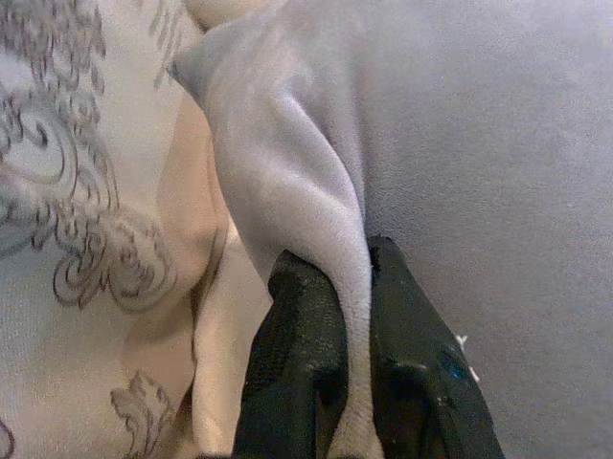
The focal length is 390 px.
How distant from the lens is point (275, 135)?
4.19 inches

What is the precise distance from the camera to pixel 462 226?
97 millimetres

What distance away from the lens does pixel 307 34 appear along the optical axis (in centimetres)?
12.7

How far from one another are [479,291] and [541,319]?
0.014 m

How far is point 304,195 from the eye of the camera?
9.0cm

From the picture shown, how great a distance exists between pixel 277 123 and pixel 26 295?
122mm

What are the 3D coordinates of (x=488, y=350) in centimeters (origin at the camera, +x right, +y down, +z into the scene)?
(4.0, 2.6, 8.7)

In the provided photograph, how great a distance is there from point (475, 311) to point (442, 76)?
64mm

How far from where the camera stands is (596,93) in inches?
3.92

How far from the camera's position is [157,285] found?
244mm

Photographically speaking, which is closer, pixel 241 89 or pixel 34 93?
pixel 241 89

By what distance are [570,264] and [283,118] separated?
79mm

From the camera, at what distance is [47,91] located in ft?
0.725

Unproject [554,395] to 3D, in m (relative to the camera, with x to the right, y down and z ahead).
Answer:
(0.052, 0.034, 0.082)

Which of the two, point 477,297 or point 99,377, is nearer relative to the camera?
point 477,297

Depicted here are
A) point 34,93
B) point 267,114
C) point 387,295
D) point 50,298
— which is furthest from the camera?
point 34,93

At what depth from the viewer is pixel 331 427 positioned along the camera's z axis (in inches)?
2.58

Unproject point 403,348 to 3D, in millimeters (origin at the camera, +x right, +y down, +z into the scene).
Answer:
(15, 18, 62)

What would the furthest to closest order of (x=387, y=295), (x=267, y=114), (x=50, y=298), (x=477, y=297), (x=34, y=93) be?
(x=34, y=93), (x=50, y=298), (x=267, y=114), (x=477, y=297), (x=387, y=295)

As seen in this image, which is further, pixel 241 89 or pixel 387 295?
pixel 241 89

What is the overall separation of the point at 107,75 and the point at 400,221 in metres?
0.300

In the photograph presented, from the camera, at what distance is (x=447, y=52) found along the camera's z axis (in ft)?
0.355

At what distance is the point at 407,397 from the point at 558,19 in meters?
0.112
